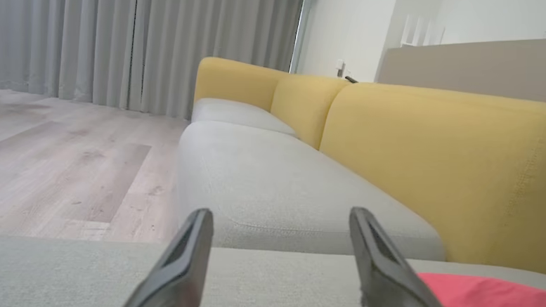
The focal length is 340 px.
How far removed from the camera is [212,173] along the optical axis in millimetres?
861

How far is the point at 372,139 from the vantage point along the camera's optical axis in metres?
1.284

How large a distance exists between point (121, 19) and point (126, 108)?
2.679ft

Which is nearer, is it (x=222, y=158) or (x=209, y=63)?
(x=222, y=158)

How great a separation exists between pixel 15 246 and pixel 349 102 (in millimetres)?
1389

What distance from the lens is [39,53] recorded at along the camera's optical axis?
322.7 cm

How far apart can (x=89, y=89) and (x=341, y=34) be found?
2.417 meters

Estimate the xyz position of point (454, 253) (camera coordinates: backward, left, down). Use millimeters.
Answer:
(-798, -440, 243)

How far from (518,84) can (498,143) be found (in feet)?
1.565

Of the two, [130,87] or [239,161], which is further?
[130,87]

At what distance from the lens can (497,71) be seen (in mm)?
1190

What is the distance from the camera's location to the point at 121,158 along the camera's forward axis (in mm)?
1939

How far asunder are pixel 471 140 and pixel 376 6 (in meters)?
1.527

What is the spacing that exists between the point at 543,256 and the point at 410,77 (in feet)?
3.658

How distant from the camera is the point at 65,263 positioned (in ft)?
1.104

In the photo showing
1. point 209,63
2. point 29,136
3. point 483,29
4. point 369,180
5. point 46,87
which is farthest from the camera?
point 46,87

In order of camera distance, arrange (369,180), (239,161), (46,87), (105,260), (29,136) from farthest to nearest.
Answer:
(46,87), (29,136), (369,180), (239,161), (105,260)

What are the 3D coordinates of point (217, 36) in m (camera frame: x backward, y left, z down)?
(-3.539, 0.546, -1.145)

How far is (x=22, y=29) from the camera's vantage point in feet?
10.385

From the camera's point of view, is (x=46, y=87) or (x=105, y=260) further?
(x=46, y=87)

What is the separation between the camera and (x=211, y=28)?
3511 millimetres

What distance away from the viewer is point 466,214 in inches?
31.21

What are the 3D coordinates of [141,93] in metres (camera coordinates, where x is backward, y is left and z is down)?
(-3.493, 1.299, -0.585)
